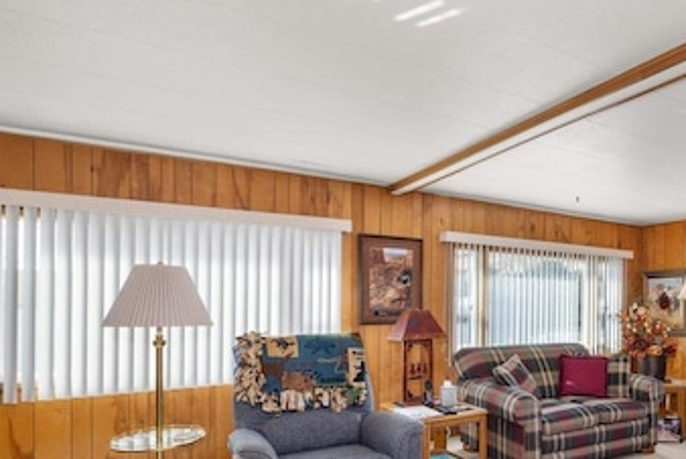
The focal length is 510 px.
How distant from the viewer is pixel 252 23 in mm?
2170

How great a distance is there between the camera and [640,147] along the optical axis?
3160 mm

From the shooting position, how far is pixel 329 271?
4.35 metres

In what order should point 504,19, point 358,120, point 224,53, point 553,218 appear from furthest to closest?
1. point 553,218
2. point 358,120
3. point 224,53
4. point 504,19

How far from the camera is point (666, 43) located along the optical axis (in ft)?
6.43

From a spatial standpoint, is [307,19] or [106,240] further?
[106,240]

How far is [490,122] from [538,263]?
2.74m

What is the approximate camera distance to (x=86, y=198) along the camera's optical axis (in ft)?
12.3

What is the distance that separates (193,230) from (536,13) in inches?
113

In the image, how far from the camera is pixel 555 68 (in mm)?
2255

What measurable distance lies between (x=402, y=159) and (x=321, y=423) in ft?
6.34

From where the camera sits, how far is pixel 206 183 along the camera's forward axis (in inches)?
161

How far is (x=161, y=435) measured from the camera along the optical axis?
277 cm

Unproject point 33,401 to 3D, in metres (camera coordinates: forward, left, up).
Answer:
(3.51, 1.84, -1.09)

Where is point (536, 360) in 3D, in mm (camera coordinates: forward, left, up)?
(4365, -1792, -1204)

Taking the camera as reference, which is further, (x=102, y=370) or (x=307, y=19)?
(x=102, y=370)

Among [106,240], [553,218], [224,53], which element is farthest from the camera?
[553,218]

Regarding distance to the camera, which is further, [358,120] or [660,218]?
[660,218]

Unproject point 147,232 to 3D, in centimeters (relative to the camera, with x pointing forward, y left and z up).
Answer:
(388, 127, -6)

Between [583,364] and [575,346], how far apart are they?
410 mm

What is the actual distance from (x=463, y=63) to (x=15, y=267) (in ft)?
9.67

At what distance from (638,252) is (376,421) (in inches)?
182

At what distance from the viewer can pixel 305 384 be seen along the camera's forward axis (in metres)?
3.12
